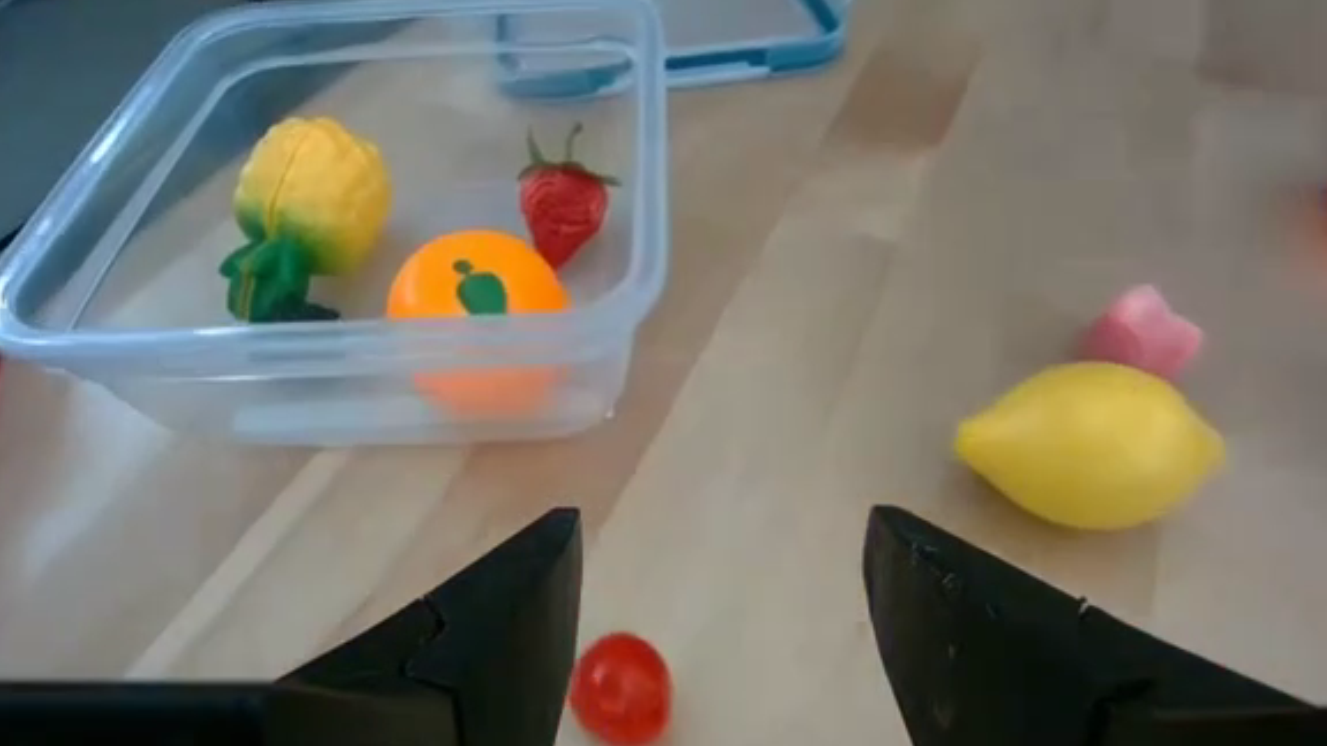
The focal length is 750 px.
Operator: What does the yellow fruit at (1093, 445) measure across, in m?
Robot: 0.044m.
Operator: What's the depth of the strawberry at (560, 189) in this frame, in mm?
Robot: 261mm.
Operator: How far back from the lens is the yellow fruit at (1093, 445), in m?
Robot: 0.179m.
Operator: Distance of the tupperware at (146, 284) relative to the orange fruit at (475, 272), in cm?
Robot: 16.2cm.
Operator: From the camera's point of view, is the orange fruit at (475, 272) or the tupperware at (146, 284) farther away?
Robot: The tupperware.
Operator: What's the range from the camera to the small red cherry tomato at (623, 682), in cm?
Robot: 16.4cm.
